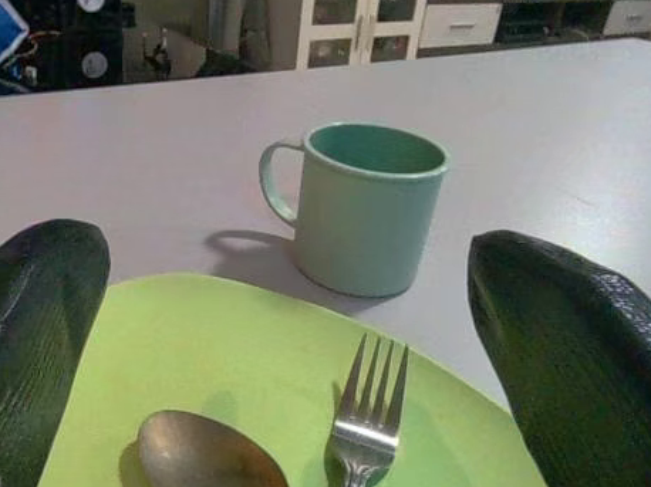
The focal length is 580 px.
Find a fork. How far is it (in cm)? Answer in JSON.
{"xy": [364, 433], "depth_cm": 23.0}
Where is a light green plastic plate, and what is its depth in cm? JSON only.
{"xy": [250, 358], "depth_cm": 26.7}
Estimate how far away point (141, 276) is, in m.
0.341
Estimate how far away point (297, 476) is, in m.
0.214
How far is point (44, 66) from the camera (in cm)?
100.1
